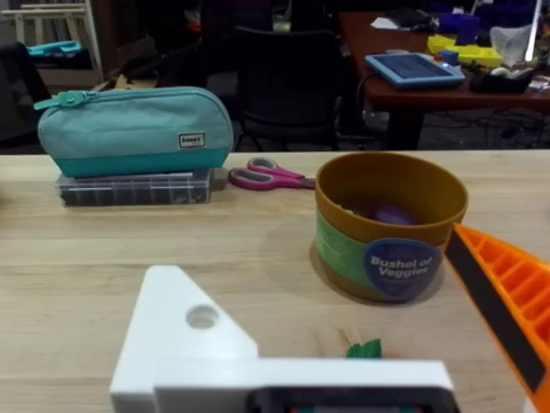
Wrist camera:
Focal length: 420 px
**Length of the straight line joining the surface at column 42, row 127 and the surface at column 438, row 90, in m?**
1.155

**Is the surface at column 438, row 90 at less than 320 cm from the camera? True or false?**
True.

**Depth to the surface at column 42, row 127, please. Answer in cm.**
50.8

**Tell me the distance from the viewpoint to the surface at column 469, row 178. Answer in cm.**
61.8

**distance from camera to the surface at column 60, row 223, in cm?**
49.9

